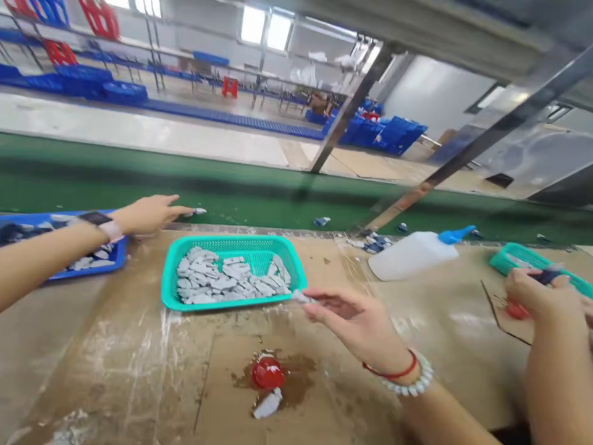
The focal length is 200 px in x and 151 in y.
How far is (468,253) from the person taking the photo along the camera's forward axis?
67.0 cm

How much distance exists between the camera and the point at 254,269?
1.195ft

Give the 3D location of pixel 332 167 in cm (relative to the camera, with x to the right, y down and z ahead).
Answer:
(15.1, -32.7, 92.7)

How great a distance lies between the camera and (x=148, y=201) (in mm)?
312

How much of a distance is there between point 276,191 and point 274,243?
408 mm

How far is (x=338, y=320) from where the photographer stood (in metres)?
0.213

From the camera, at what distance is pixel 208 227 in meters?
0.409

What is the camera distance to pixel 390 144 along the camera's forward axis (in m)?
4.034

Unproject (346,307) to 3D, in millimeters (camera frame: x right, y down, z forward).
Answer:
(58, 135, 245)

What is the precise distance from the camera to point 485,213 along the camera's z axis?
1368 millimetres

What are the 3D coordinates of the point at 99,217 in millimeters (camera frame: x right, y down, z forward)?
(-260, -10, 224)

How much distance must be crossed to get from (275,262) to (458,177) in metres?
1.379

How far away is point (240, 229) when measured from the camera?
0.433 metres

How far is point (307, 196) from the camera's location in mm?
784

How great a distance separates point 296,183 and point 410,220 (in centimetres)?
64.6
